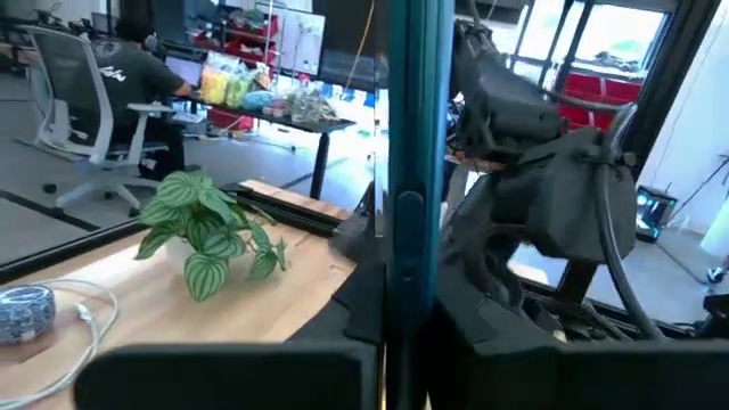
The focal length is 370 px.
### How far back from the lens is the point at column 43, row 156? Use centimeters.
Maybe 277 cm.

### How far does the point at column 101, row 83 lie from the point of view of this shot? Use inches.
Maybe 79 in.

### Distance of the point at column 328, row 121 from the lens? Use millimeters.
Estimated at 2462 mm.

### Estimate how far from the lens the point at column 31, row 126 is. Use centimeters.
Approximately 308 cm.

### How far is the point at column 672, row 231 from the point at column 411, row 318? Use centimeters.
Around 473 cm, point to point.

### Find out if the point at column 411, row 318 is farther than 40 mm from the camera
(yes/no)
yes

